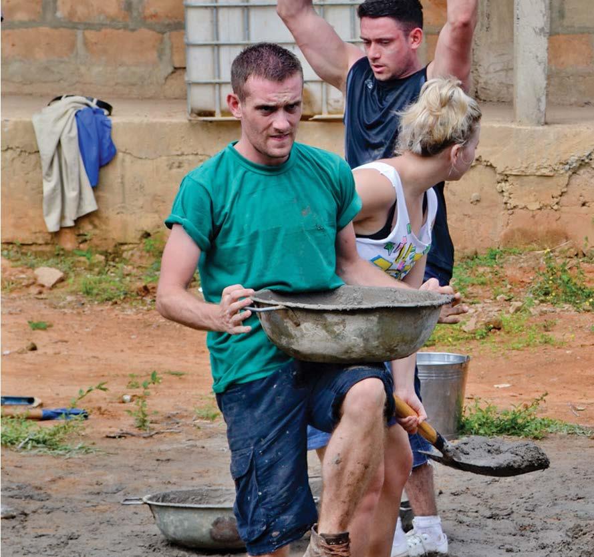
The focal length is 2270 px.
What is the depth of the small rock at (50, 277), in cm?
1939.1
